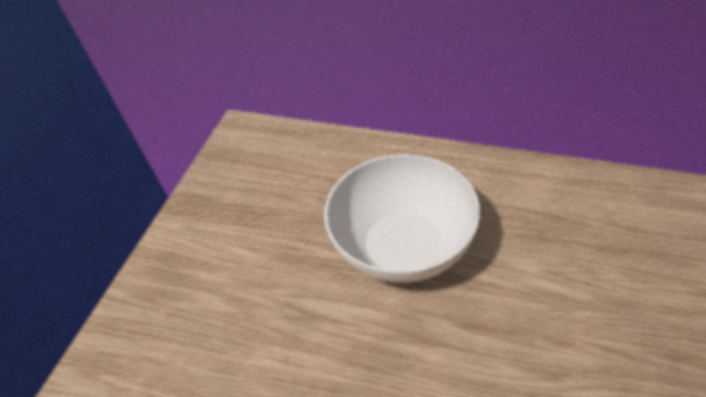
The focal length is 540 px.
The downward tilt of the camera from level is 48 degrees.
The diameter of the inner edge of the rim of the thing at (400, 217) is 16.0cm.
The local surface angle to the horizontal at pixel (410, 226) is 0 degrees.
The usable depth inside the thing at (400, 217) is 5.8cm.
